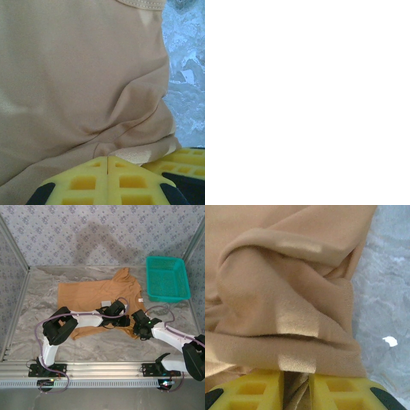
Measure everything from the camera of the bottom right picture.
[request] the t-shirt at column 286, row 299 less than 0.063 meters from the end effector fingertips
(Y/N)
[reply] Y
